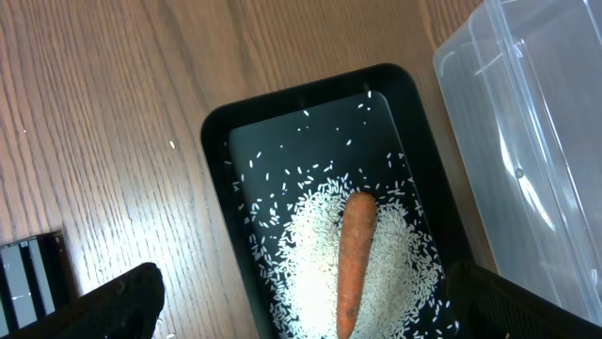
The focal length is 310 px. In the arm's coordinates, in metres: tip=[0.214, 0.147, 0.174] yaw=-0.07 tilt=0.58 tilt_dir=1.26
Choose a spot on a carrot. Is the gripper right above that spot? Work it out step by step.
Carrot: at (360, 207)
Going straight down, the gripper lands at: (270, 229)
Offset right in the image ≈ 0.074 m
Offset up in the image ≈ 0.020 m
Image right, in the arm's axes = (cos(yaw), sin(yaw)) = (cos(-0.07), sin(-0.07)) = (0.998, -0.070)
Image up, in the arm's axes = (-sin(yaw), cos(yaw)) = (0.070, 0.998)
Move = offset right * image right + offset up * image up = 0.074 * (0.998, -0.070) + 0.020 * (0.070, 0.998) = (0.075, 0.015) m
New position = tip + move = (0.214, 0.147) + (0.075, 0.015) = (0.289, 0.162) m
Length of the move = sqrt(0.075^2 + 0.015^2) = 0.076 m
Lined up (within 0.02 m)? 0.076 >= 0.02, so no
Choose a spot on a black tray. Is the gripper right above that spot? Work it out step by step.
Black tray: at (254, 125)
Going straight down, the gripper lands at: (270, 229)
Offset right in the image ≈ -0.017 m
Offset up in the image ≈ 0.094 m
Image right, in the arm's axes = (cos(yaw), sin(yaw)) = (cos(-0.07), sin(-0.07)) = (0.998, -0.070)
Image up, in the arm's axes = (-sin(yaw), cos(yaw)) = (0.070, 0.998)
Move = offset right * image right + offset up * image up = -0.017 * (0.998, -0.070) + 0.094 * (0.070, 0.998) = (-0.010, 0.095) m
New position = tip + move = (0.214, 0.147) + (-0.010, 0.095) = (0.204, 0.242) m
Length of the move = sqrt((-0.010)^2 + 0.095^2) = 0.096 m
Lined up (within 0.02 m)? 0.096 >= 0.02, so no
